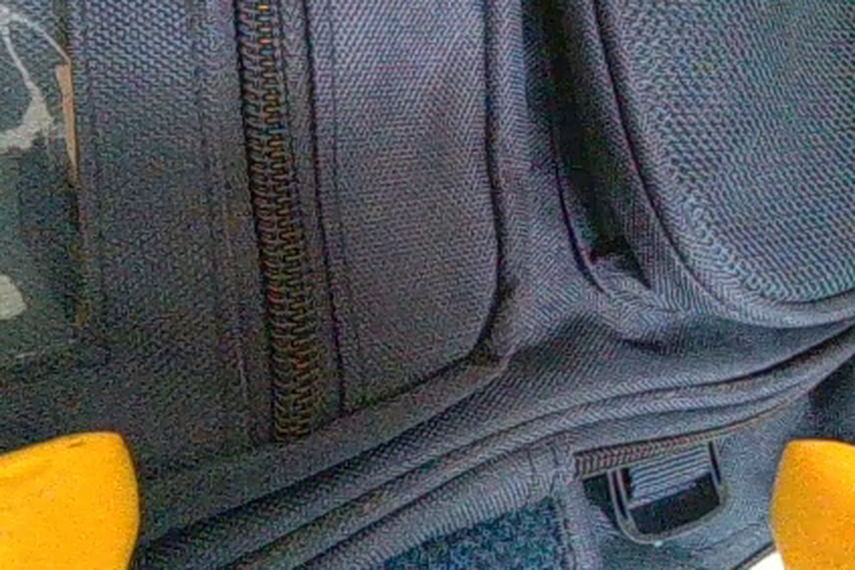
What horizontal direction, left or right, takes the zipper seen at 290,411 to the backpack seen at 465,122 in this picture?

right

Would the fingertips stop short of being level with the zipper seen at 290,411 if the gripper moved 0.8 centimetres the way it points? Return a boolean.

true

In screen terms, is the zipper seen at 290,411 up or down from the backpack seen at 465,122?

down

